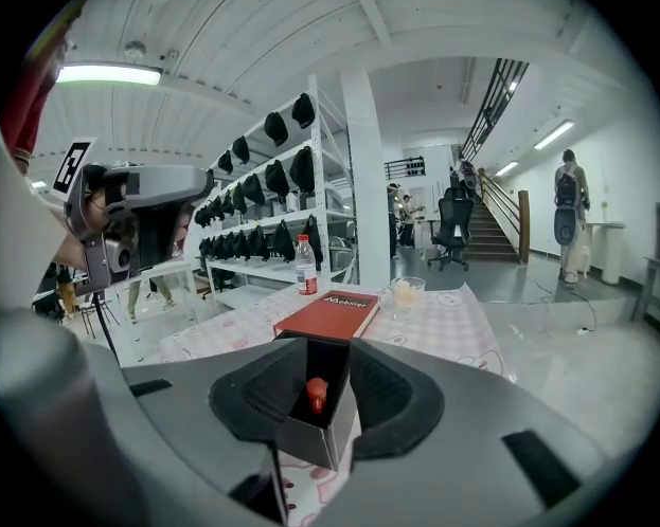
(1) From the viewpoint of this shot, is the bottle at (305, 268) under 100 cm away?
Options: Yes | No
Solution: Yes
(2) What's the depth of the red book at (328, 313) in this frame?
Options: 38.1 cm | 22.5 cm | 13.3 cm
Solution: 38.1 cm
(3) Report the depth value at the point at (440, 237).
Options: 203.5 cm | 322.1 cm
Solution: 203.5 cm
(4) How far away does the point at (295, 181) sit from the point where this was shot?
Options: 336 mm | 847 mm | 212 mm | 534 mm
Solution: 847 mm
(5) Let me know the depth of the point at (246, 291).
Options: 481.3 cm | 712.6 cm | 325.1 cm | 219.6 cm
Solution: 219.6 cm
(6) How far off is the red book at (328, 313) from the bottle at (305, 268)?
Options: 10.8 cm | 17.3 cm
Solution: 17.3 cm
